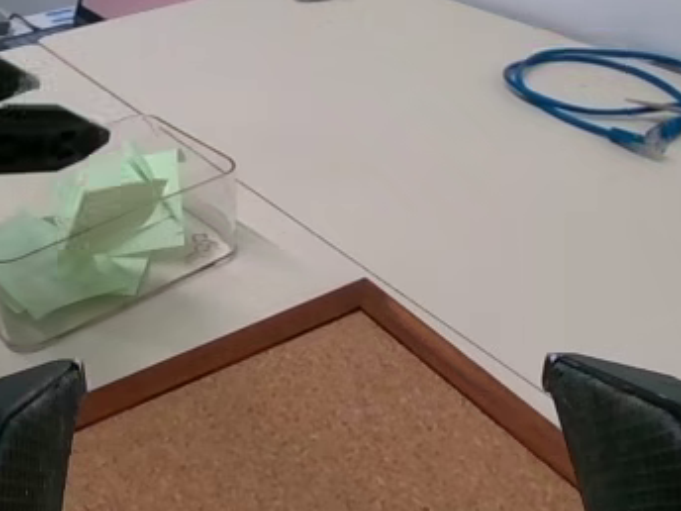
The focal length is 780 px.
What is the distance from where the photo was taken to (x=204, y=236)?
0.446 meters

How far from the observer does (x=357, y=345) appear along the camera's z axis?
1.211ft

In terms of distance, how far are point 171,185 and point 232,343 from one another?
0.102m

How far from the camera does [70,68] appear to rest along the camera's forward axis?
0.697 meters

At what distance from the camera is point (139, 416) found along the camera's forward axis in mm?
322

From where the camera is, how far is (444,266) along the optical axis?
0.447 meters

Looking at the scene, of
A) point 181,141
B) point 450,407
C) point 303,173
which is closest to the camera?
point 450,407

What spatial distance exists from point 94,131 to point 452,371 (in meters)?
0.192

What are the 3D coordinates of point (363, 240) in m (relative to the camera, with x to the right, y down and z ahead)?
(0.012, -0.008, 0.467)

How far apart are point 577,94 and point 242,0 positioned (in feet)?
1.249

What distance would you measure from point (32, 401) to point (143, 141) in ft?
1.314

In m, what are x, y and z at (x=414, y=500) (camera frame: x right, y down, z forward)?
(0.028, 0.093, 0.295)

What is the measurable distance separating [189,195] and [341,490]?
195 mm

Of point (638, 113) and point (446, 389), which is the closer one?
point (446, 389)

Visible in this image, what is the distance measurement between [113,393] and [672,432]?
0.946ft

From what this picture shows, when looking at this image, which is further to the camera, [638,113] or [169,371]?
[638,113]

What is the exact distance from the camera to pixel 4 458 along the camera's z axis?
6.7 centimetres

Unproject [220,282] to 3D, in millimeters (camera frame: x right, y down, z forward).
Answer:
(-66, 15, 425)

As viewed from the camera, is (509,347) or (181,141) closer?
(509,347)

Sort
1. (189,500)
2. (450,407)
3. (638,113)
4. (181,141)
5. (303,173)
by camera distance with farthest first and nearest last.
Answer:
(638,113) → (303,173) → (181,141) → (450,407) → (189,500)

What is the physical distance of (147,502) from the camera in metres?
0.285

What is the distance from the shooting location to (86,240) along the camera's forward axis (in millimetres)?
376

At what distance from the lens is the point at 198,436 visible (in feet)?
1.034
